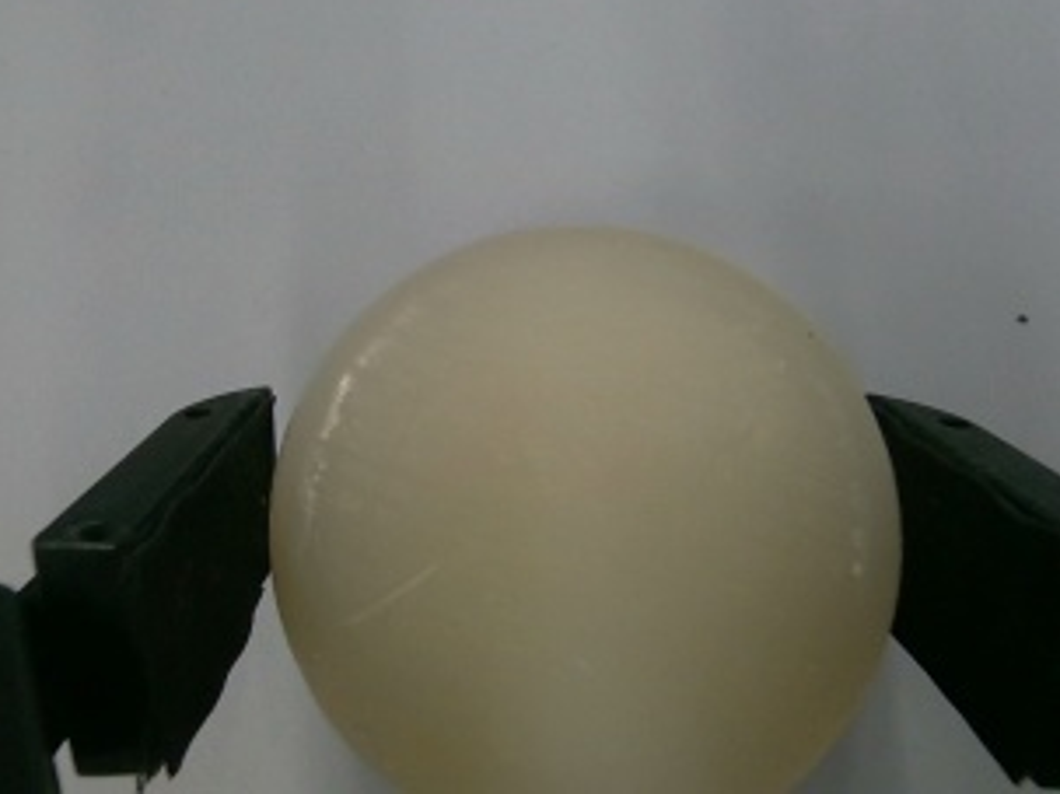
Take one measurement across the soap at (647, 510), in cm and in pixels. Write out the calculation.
Real size ≈ 5.6 cm
Opposite edges: (274, 510), (897, 510)
Size in pixels = 897 - 274 = 623 px
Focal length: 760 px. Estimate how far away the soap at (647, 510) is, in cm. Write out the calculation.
Depth = focal length × real size / size in pixels = 760 × 5.6 / 623 = 6.8 cm
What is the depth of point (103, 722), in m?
0.06
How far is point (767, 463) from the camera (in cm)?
7.2
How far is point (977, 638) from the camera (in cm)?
6.8
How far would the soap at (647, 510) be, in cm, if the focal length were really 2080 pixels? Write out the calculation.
Depth = focal length × real size / size in pixels = 2080 × 5.6 / 623 = 18.7 cm
